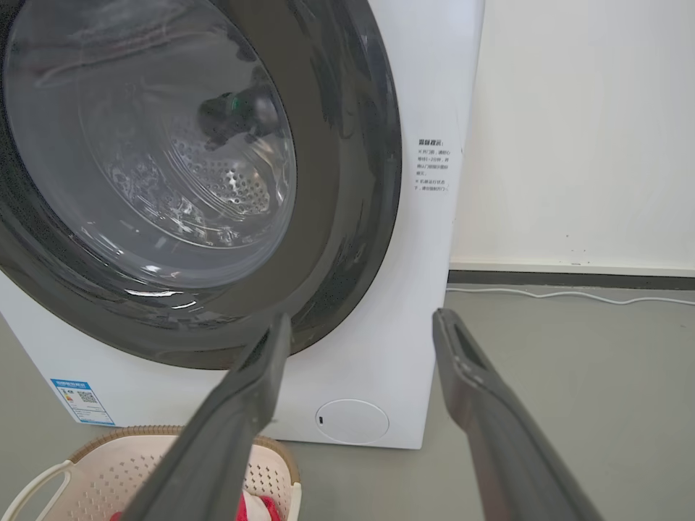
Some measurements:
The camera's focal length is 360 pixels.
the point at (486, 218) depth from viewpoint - 0.788 m.
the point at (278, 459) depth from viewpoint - 0.414 m.
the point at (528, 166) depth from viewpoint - 0.716 m.
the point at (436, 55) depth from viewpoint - 0.276 m.
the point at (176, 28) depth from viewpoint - 0.294 m.
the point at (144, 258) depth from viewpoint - 0.409 m.
